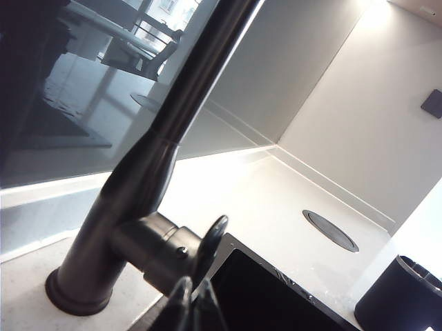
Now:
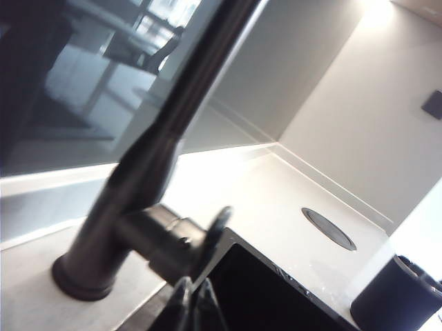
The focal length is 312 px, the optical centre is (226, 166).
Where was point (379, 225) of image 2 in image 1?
[381, 225]
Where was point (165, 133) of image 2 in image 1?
[161, 141]
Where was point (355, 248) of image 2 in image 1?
[357, 249]
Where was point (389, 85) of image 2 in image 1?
[389, 85]
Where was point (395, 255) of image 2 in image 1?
[397, 255]
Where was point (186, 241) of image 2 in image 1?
[183, 250]
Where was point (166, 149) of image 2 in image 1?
[162, 158]
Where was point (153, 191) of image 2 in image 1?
[149, 200]
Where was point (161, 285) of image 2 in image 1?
[159, 296]
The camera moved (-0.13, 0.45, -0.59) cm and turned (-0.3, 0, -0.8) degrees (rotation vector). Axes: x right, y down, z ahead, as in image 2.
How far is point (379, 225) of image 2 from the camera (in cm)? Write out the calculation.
Same point in image 1: (381, 225)
Lens distortion: small
With the camera's turn undone = (381, 225) rotated by (0.3, 0, 0.8) degrees = (380, 225)
Shift in x = 380 - 379 = 1 px, too small to triangulate
Depth by eye ≈ 125.8 cm
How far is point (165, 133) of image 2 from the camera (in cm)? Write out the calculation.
Same point in image 1: (161, 141)
Lens distortion: small
With the camera's turn undone = (161, 141) rotated by (0.3, 0, 0.8) degrees = (161, 138)
Shift in y = 138 - 133 = 5 px, too small to triangulate
Depth by eye ≈ 20.6 cm
